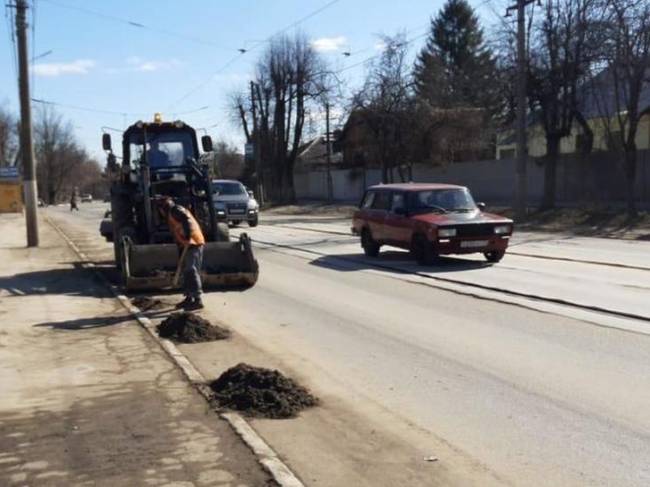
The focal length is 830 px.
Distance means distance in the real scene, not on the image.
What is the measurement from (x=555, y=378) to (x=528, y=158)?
39.5 m

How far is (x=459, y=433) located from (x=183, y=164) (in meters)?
10.9

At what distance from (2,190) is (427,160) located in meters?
30.4

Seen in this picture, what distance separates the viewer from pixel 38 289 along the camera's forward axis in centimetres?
1457

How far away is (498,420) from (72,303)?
8.34 meters

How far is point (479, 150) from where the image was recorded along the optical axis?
58.0 m

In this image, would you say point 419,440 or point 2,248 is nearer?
point 419,440

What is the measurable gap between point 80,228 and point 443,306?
27579 millimetres

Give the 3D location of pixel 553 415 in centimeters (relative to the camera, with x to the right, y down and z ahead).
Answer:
(174, 131, 635)

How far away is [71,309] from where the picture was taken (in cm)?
1209

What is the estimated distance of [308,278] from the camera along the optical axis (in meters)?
15.7

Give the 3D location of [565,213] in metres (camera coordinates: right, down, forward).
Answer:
(9.51, -1.18, 33.56)

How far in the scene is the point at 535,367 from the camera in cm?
792

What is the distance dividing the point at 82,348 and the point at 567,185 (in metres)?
35.4

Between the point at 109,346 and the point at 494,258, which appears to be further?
the point at 494,258

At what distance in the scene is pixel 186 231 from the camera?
11447 mm

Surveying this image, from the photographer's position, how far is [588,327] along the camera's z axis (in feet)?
32.3

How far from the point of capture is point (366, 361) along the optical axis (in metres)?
8.42

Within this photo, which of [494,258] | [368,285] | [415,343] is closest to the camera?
[415,343]

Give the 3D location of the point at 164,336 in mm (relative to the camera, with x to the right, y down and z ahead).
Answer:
(-1876, 1083, 9606)

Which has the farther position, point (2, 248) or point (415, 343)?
point (2, 248)

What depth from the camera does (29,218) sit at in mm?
23939

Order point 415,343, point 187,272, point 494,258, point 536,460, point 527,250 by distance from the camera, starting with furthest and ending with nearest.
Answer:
point 527,250 > point 494,258 > point 187,272 > point 415,343 > point 536,460
